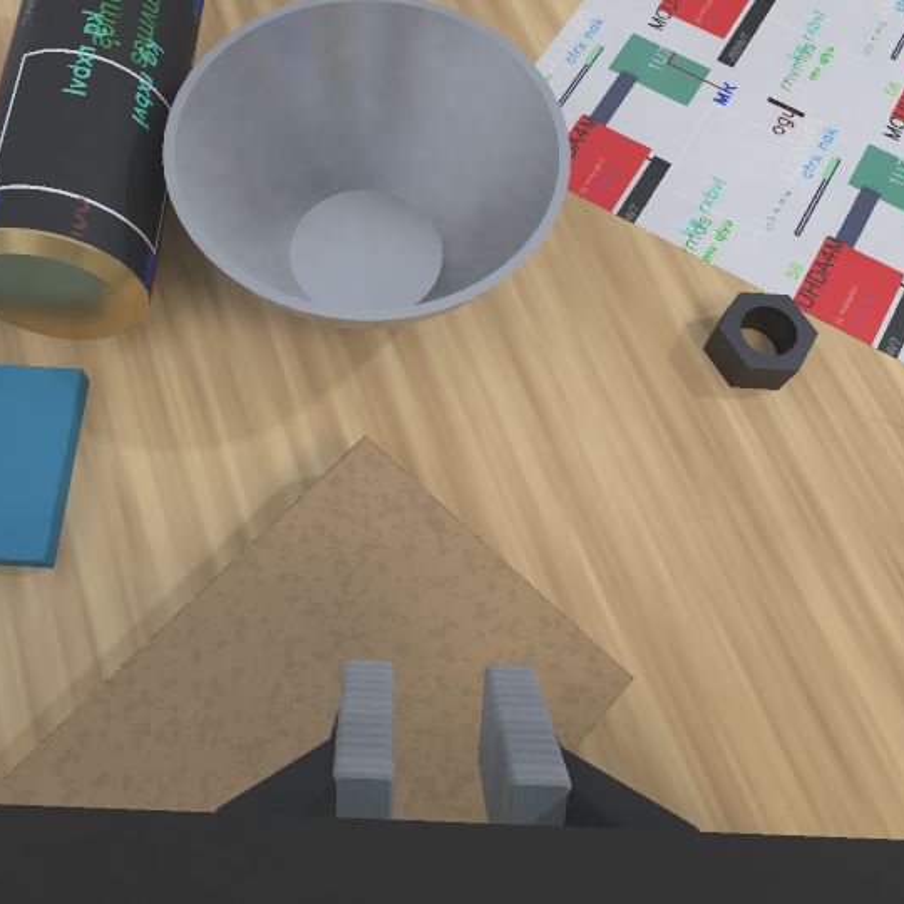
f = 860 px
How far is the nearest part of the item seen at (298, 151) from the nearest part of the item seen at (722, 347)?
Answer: About 67 mm
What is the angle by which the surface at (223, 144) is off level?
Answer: About 63 degrees
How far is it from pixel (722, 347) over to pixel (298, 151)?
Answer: About 143 mm
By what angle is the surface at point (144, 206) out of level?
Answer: About 69 degrees
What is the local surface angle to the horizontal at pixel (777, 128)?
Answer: About 0 degrees
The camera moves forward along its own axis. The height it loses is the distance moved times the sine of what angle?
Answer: About 68 degrees
